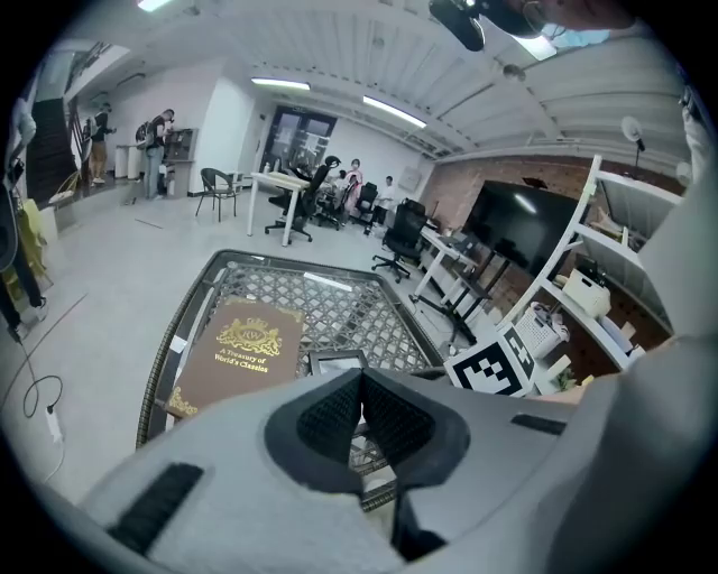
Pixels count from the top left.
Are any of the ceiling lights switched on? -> Yes, they are lit.
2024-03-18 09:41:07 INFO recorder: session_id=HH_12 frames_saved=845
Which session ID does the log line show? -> The session ID is HH_12.
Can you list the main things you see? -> I see a brown book on a glass-topped table, a black-and-white marker, office chairs, desks, a white shelf with baskets, a large dark screen and several people.
Now find how far the spot at pixel [433, 269] is from the book at [238, 351]. Give it in m. Answer in a sentence. -> My estimate is 2.18 m.
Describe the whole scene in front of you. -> I'm looking through a wide, round view at a bright indoor workspace, with my gripper near a glass-topped table that has a brown book on it. Behind it are desks, black chairs and several people, some of them standing on the left. On the right there is a white shelf and a large dark screen on a brick wall.
